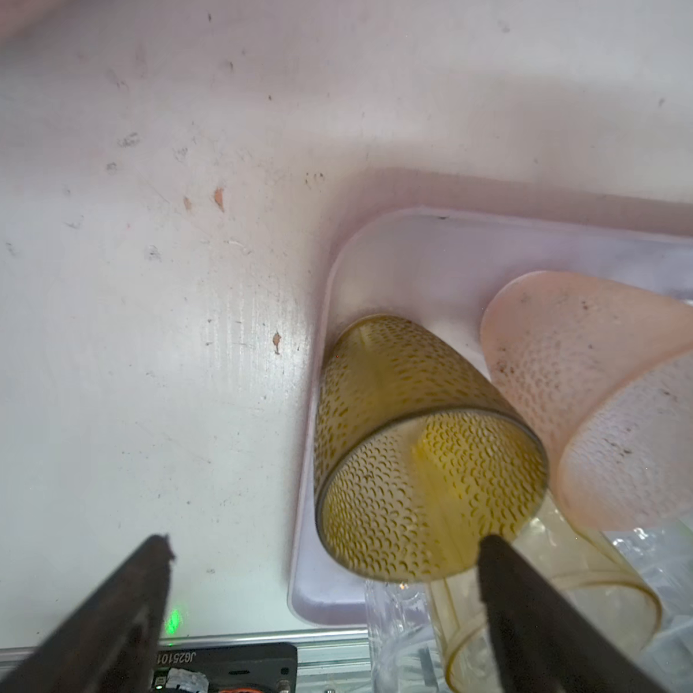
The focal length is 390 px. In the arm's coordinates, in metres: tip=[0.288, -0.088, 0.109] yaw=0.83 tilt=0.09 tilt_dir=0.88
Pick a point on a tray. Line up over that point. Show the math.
Tray: pixel (425, 263)
Going straight down, the gripper lands at: (313, 499)
Gap right in the picture ≈ 0.055 m
Gap up in the picture ≈ 0.042 m
Picture right, in the arm's axes = (cos(yaw), sin(yaw)) = (cos(0.83), sin(0.83)) = (0.675, 0.738)
Picture up, in the arm's axes = (-sin(yaw), cos(yaw)) = (-0.738, 0.675)
Move = gap right × picture right + gap up × picture up = 0.055 × (0.675, 0.738) + 0.042 × (-0.738, 0.675) = (0.006, 0.069) m
Target = tip + move = (0.288, -0.088) + (0.006, 0.069) = (0.294, -0.019) m
Distance to move = √(0.006² + 0.069²) = 0.069 m
Lined up already (within 0.02 m)? 0.069 ≥ 0.02, so no
